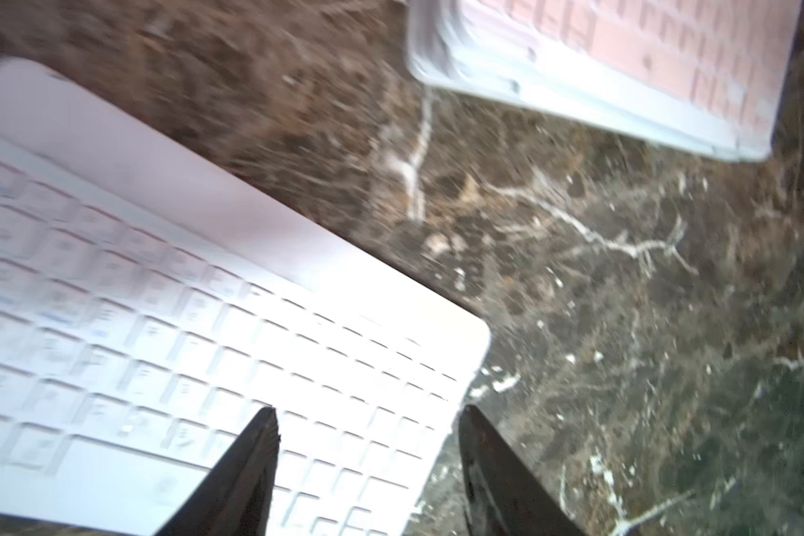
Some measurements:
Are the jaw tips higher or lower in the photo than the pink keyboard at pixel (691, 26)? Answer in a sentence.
In the photo, the jaw tips appear lower than the pink keyboard at pixel (691, 26).
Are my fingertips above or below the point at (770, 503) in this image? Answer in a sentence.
In the image, the fingertips are above the point at (770, 503).
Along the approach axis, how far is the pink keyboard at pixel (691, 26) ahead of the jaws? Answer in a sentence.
Along the tool axis, the pink keyboard at pixel (691, 26) sits beyond the tool tip by 5.3 inches.
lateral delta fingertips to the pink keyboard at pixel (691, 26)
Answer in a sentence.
The left-right offset of the pink keyboard at pixel (691, 26) with respect to the end effector is 6.7 inches right.
